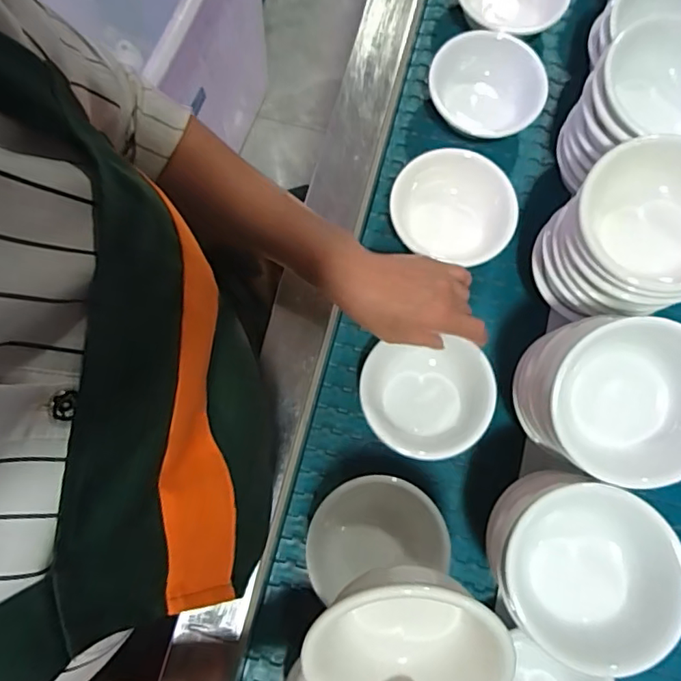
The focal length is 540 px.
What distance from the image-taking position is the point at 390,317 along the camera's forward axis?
0.400 m

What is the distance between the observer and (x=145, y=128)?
0.355 metres

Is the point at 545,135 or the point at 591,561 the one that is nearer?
the point at 591,561

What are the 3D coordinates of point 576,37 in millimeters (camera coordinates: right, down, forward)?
(243, -312, 555)

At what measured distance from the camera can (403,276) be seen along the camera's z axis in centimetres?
40.4

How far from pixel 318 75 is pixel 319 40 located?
0.423 feet

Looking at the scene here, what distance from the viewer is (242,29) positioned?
1.103 m

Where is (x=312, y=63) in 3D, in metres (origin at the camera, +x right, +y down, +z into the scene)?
(-0.079, -0.770, 1.502)

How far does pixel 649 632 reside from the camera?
33.3 centimetres

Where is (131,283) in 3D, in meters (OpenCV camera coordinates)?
(-0.087, -0.024, 0.224)

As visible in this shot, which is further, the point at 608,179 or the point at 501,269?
the point at 501,269

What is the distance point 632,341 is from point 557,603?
0.616 feet

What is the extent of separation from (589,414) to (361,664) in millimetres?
228

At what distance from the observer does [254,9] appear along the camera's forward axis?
1.134m

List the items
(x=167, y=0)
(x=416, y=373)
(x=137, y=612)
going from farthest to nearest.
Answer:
(x=167, y=0) → (x=416, y=373) → (x=137, y=612)

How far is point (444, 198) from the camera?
0.516m

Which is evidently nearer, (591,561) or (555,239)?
(591,561)

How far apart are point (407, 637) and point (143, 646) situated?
222 millimetres

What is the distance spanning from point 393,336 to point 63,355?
26.4cm

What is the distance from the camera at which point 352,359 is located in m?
0.502

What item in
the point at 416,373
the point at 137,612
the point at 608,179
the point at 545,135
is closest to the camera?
the point at 137,612

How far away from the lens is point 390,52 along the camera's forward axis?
0.542 meters

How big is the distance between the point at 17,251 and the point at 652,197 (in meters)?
0.414
